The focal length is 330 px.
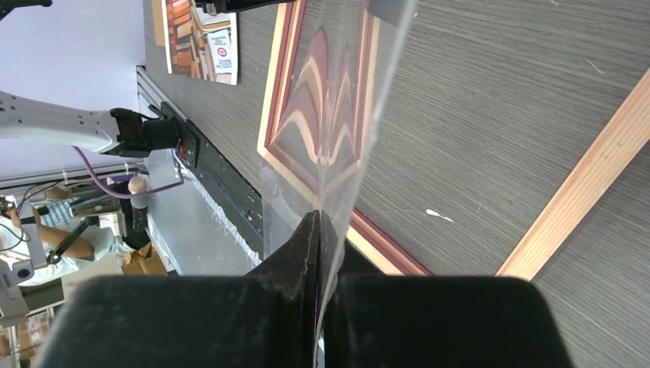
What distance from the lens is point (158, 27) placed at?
68.8cm

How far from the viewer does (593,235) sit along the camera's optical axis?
207 mm

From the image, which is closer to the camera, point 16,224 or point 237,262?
point 237,262

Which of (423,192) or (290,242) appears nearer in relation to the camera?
(290,242)

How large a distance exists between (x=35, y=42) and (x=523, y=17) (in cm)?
94.7

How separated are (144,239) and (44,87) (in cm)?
103.1

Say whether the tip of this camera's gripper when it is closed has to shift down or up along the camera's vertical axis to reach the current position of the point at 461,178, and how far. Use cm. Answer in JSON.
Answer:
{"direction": "up", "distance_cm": 2.2}

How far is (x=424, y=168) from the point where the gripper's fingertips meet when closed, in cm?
16.8

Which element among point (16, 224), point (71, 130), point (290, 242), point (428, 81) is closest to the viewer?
point (290, 242)

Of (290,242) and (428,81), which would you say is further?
(428,81)

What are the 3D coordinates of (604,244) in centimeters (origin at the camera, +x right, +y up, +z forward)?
(17.3, -3.7, 20.4)

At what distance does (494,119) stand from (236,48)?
373mm

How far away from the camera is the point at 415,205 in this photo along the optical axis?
0.994ft

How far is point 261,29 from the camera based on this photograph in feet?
1.39

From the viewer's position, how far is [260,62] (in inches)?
17.40

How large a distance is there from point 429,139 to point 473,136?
0.04 metres

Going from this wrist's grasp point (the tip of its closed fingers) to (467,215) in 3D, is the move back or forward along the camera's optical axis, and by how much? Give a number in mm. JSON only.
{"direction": "forward", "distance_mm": 117}

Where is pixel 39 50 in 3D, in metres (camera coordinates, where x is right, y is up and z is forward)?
(-0.644, 0.301, 0.735)

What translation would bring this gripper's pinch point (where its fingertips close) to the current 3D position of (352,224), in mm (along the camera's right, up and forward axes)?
(31, -26, 213)

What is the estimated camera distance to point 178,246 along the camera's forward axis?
908 millimetres

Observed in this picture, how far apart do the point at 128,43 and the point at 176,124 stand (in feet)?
1.07

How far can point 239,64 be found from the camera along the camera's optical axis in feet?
1.58

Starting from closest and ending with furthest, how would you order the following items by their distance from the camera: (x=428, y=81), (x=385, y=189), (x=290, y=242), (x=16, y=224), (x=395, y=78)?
(x=290, y=242) → (x=428, y=81) → (x=395, y=78) → (x=385, y=189) → (x=16, y=224)

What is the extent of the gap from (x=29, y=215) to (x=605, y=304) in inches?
44.73

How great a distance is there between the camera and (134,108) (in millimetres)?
930

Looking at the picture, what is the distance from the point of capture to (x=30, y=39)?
71.6cm

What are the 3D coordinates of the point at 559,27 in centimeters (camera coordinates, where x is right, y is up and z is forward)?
(14.1, 9.6, 19.9)
